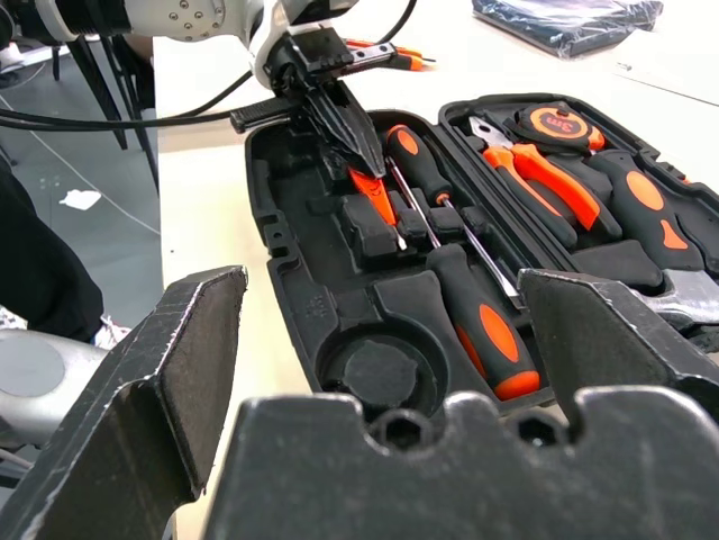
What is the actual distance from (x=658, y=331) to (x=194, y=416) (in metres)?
0.07

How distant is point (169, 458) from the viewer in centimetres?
6.4

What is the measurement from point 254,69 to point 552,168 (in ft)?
0.69

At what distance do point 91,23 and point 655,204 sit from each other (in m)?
0.38

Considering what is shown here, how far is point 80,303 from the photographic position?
2.624 ft

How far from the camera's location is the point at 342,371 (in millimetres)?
201

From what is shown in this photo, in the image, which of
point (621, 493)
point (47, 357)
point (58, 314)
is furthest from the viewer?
point (58, 314)

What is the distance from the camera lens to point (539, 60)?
51.4cm

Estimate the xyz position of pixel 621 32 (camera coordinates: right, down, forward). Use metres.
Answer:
(0.341, -0.302, 0.558)

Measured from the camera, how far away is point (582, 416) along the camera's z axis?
0.05 metres

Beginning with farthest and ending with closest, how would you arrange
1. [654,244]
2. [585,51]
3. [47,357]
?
[585,51] → [47,357] → [654,244]

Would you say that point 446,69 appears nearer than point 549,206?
No

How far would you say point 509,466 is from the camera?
4.4cm

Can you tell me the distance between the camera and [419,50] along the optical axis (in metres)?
0.52

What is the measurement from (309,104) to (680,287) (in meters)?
0.24

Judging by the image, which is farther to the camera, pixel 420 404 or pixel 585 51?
pixel 585 51

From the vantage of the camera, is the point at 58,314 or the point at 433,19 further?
the point at 58,314

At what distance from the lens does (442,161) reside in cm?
31.3

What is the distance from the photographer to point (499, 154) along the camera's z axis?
30.7cm

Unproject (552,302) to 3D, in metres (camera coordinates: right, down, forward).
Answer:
(0.039, 0.006, 0.088)

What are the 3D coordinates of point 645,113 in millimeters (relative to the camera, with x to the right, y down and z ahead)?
(286, -153, 430)

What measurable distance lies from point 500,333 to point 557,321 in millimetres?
131

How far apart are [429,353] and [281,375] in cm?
7.2
